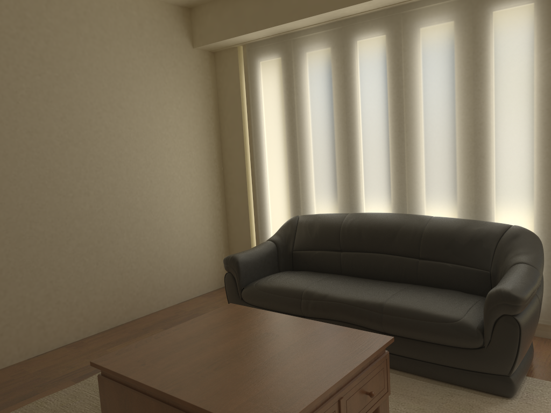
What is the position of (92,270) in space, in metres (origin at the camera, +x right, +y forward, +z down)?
(-1.59, 4.14, 0.56)

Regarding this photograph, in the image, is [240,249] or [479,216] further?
[240,249]

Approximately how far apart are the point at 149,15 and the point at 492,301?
3846 millimetres

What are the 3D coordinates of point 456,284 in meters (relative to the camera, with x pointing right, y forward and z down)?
(1.29, 3.40, 0.56)

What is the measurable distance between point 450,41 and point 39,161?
3.32 m

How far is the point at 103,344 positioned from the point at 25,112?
195 cm

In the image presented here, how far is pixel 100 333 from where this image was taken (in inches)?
164

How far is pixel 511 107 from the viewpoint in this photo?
344 centimetres

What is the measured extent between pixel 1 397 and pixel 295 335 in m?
2.04

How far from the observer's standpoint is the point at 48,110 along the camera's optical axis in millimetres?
3804

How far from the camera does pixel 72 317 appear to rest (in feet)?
13.1

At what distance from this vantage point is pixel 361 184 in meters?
4.27

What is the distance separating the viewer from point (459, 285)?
3387 millimetres

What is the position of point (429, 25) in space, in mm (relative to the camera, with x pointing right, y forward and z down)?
(1199, 3724, -1413)

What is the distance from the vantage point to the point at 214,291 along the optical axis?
5.25m

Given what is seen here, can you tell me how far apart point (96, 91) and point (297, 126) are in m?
1.84

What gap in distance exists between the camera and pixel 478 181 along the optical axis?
3.65 meters

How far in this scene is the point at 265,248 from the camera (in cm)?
424

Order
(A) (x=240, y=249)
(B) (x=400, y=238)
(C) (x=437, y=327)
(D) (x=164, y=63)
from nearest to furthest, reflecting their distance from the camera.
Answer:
(C) (x=437, y=327)
(B) (x=400, y=238)
(D) (x=164, y=63)
(A) (x=240, y=249)

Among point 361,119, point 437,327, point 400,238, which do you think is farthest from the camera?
point 361,119

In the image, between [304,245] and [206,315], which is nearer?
[206,315]

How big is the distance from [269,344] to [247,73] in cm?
320

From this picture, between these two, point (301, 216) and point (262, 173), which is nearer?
point (301, 216)
